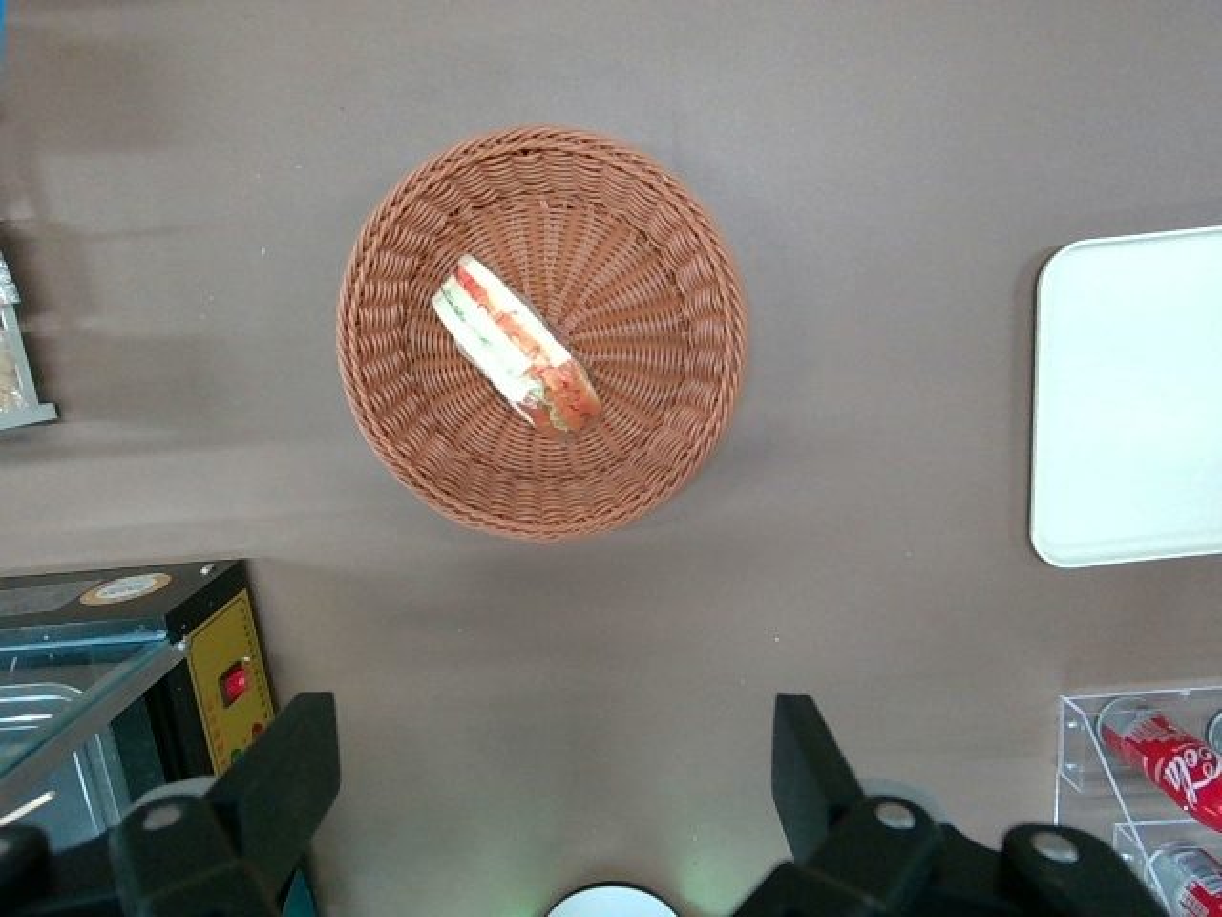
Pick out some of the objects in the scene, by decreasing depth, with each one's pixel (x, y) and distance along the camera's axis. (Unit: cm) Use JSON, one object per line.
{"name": "clear plastic organizer", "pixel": [1098, 793], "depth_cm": 67.7}
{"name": "white tray", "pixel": [1127, 425], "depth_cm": 60.1}
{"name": "red soda can", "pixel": [1182, 765], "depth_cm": 57.2}
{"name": "brown wicker basket", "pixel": [621, 260], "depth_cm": 56.6}
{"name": "wrapped sandwich", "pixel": [489, 323], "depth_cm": 50.3}

